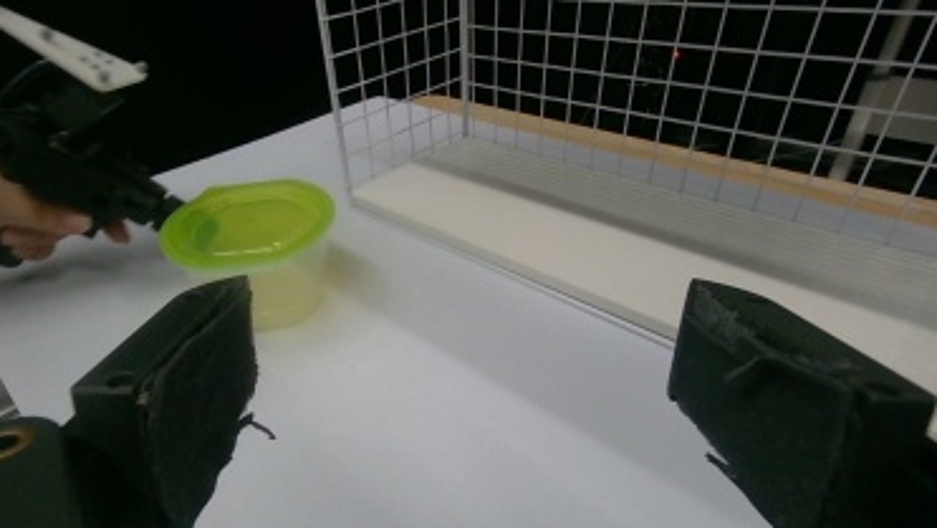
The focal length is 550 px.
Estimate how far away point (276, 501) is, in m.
0.24
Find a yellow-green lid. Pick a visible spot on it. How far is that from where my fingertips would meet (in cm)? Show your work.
Where the fingertips would meet: at (451, 316), depth ≈ 11.2 cm
Yellow-green lid: at (246, 226), depth ≈ 36.4 cm
Ahead = object depth - fingertip depth = 36.4 - 11.2 = 25.2 cm
Right of the fingertips ≈ -11.6 cm
Down from the fingertips ≈ -4.5 cm
Straight-line distance = sqrt(ahead^2 + right^2 + down^2) = sqrt(25.2^2 + (-11.6)^2 + (-4.5)^2) = 28.1 cm
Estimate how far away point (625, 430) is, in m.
0.26
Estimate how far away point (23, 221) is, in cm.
34.7
